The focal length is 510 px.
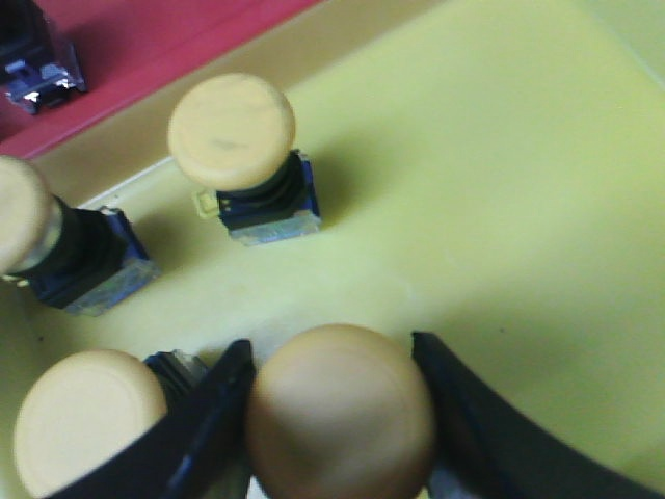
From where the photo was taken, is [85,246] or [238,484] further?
[85,246]

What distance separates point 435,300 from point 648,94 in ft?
0.419

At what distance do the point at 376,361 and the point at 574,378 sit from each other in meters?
0.125

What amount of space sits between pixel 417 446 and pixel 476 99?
176 millimetres

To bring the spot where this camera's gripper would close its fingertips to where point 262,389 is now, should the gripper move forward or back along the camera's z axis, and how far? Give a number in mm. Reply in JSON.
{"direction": "back", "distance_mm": 19}

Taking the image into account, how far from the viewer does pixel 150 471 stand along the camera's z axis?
68mm

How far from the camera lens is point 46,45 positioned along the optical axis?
224 mm

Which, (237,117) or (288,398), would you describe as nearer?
(288,398)

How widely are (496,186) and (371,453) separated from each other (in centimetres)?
15.1

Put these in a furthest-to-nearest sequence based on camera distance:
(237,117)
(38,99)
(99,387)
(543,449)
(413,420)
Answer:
(38,99)
(237,117)
(99,387)
(413,420)
(543,449)

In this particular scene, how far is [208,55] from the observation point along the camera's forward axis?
8.54 inches

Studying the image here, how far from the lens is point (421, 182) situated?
220mm

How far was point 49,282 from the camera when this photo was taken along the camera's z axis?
185 mm

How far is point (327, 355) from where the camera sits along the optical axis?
9.9cm

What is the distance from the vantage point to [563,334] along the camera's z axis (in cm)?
19.5

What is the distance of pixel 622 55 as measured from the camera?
22.6 cm

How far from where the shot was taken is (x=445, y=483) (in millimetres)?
92

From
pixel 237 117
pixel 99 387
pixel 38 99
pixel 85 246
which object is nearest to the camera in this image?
pixel 99 387

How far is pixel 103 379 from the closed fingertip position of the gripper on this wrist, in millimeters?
61

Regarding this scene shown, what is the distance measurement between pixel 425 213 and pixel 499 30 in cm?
9.6

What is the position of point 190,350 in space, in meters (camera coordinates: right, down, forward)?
(-0.056, 0.046, 0.209)

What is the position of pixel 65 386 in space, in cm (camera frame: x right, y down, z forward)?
(-6.7, 3.8, 13.1)

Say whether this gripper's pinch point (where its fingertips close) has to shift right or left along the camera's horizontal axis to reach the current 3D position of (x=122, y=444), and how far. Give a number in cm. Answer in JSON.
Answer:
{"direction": "left", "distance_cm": 5.3}

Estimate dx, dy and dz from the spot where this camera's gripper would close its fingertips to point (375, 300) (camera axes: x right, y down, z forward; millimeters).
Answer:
(16, -6, 91)

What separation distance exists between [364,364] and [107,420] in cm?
7.0

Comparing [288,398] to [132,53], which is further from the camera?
[132,53]

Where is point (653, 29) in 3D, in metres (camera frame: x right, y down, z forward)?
(0.136, -0.088, 0.217)
